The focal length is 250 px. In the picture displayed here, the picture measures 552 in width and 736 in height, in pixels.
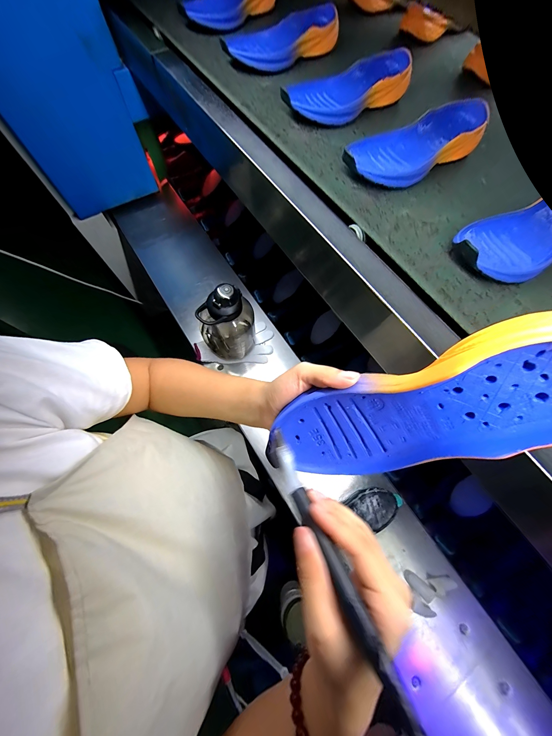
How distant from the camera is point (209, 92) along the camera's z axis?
455 millimetres

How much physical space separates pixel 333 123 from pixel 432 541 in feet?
2.867

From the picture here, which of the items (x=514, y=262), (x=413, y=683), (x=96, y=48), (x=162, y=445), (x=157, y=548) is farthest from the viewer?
(x=96, y=48)

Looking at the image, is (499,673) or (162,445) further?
(499,673)

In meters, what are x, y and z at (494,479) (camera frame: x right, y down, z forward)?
(0.522, 0.265, 0.602)

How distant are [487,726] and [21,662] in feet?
2.759

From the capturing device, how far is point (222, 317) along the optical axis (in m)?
0.539

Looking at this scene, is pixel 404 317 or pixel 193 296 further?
pixel 193 296

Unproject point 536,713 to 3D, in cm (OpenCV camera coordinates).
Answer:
(50.8, 67.5, 49.3)

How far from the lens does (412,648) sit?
1.701ft

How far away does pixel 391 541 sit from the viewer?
58.0 cm

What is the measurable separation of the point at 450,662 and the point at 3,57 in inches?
58.49

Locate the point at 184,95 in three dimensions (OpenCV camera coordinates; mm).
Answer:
(-167, -497, 462)

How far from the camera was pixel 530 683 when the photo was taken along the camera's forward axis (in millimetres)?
508

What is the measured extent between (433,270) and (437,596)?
0.656 m

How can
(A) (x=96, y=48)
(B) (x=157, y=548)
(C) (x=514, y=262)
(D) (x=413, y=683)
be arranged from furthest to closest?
(A) (x=96, y=48)
(D) (x=413, y=683)
(C) (x=514, y=262)
(B) (x=157, y=548)

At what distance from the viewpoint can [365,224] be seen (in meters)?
0.351

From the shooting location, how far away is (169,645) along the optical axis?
0.527ft

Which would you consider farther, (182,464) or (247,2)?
(247,2)

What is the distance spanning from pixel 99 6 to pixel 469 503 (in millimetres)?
1519

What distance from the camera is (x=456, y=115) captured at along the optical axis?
402mm

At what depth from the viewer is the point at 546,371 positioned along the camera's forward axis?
0.514 ft
